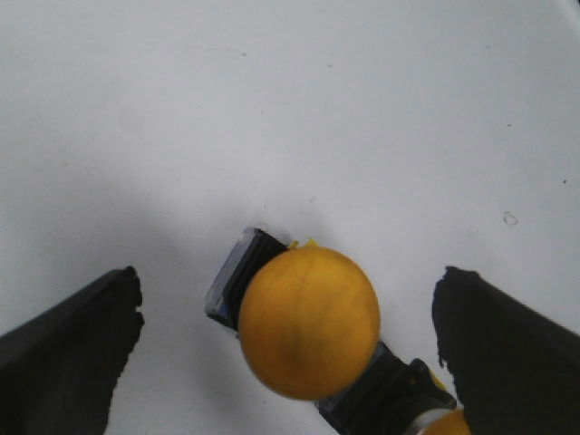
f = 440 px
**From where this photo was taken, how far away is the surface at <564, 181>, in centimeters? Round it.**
24 centimeters.

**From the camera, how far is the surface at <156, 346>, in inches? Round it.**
7 inches.

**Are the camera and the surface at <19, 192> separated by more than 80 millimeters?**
Yes.

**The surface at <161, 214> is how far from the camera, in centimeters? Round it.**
18 centimeters.

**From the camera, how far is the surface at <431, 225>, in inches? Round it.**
8 inches.

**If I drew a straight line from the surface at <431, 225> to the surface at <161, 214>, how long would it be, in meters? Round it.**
0.12 meters.

